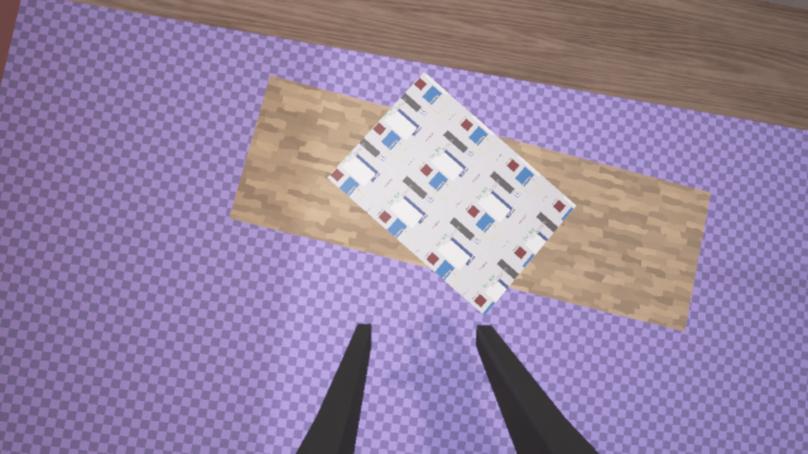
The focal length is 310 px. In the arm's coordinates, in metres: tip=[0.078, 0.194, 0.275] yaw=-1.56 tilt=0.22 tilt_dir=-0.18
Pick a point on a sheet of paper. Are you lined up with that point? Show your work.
Sheet of paper: pixel (452, 193)
Going straight down, the gripper lands at: (399, 271)
Error right in the picture ≈ 0.075 m
Error up in the picture ≈ 0.112 m
Picture right, in the arm's axes = (cos(yaw), sin(yaw)) = (cos(-1.56), sin(-1.56)) = (0.011, -1.000)
Picture up, in the arm's axes = (-sin(yaw), cos(yaw)) = (1.000, 0.011)
Move = error right × picture right + error up × picture up = 0.075 × (0.011, -1.000) + 0.112 × (1.000, 0.011) = (0.113, -0.074) m
Target = tip + move = (0.078, 0.194) + (0.113, -0.074) = (0.191, 0.120) m
Length of the move = √(0.113² + (-0.074)²) = 0.135 m
Lined up (within 0.02 m)? 0.135 ≥ 0.02, so no
